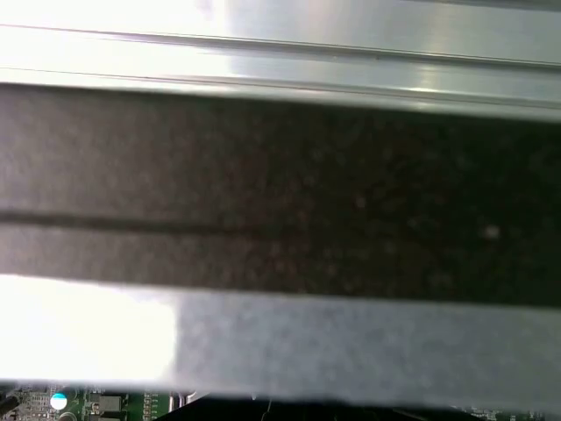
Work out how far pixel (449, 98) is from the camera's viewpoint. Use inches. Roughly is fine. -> approximately 8 in
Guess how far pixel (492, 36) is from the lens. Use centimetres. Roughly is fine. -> approximately 19 cm
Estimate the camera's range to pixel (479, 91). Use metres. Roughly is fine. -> approximately 0.19 m
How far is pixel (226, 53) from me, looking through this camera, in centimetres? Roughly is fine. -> approximately 19 cm
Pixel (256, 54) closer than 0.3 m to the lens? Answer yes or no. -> yes
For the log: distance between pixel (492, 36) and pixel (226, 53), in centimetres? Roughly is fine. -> approximately 15 cm
